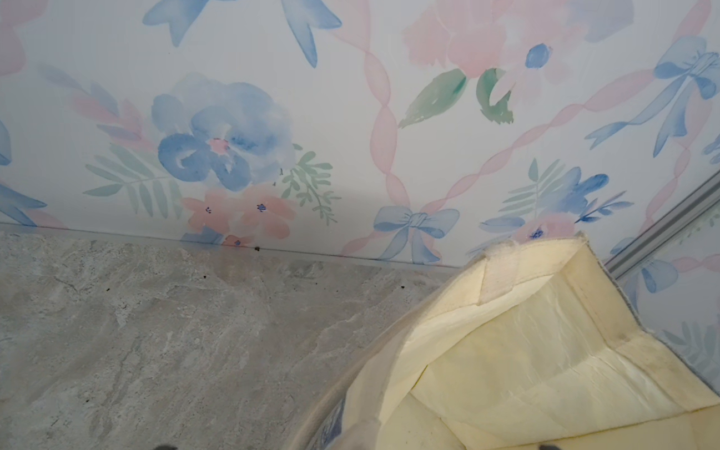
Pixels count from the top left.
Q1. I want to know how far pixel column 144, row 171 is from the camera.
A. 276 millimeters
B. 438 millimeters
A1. B. 438 millimeters

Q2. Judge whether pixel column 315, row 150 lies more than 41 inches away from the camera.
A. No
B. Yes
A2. A. No

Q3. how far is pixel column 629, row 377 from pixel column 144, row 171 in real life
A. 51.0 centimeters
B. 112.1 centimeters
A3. A. 51.0 centimeters

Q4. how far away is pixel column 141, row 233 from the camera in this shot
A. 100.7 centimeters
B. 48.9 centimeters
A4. B. 48.9 centimeters

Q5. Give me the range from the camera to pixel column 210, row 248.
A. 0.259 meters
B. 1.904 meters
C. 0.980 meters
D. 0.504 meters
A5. D. 0.504 meters

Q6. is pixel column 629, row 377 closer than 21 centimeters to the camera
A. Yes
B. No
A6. B. No

